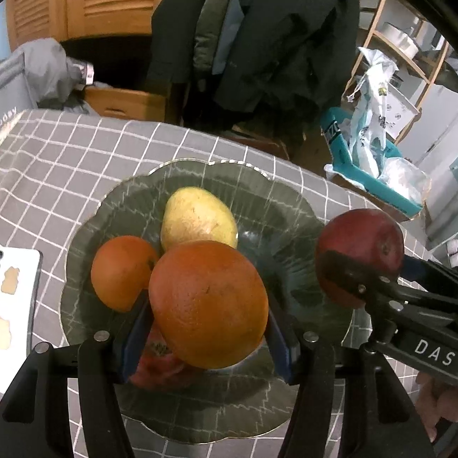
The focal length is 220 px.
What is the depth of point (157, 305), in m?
0.09
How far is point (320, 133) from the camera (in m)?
0.45
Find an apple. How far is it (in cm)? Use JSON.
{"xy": [360, 254], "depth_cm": 10.4}
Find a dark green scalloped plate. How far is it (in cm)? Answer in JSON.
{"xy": [288, 218], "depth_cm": 20.9}
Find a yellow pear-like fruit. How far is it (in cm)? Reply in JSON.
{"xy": [198, 218], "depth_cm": 15.5}
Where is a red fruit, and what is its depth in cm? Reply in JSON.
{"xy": [157, 366], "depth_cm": 11.2}
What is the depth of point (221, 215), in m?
0.16
